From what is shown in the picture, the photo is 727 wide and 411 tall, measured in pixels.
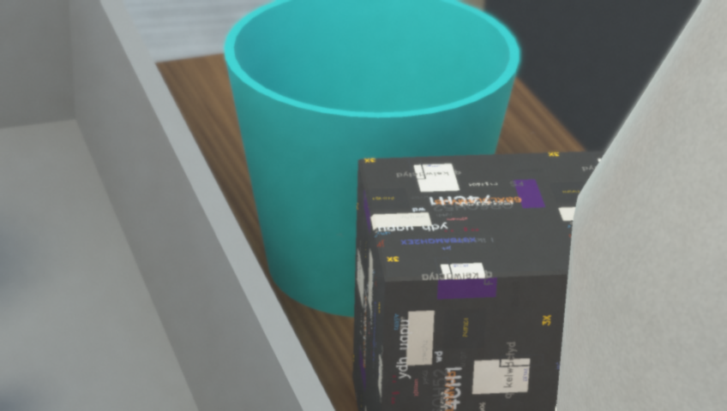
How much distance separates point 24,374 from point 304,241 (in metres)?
0.091

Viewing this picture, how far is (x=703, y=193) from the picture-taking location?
0.277m

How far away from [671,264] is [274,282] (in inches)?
14.14

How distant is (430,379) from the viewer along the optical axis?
1.688 feet

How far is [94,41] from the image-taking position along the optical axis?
0.653m

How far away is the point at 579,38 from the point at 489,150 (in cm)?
192.9

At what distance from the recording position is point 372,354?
532mm

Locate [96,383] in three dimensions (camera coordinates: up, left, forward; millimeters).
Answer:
(-51, 77, 579)

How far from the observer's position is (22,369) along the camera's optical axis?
0.584m

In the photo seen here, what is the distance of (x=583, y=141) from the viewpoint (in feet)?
8.344

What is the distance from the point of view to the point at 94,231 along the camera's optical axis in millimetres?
651

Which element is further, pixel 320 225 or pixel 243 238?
pixel 320 225

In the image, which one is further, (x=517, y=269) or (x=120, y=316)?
(x=120, y=316)

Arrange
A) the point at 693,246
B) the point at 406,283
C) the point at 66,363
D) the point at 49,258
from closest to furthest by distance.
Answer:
the point at 693,246 < the point at 406,283 < the point at 66,363 < the point at 49,258

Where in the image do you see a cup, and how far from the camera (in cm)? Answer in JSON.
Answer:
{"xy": [332, 143], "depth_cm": 57.4}

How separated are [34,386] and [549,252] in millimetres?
161

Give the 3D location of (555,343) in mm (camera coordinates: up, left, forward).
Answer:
(-35, -49, 513)

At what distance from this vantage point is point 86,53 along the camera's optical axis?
673 mm
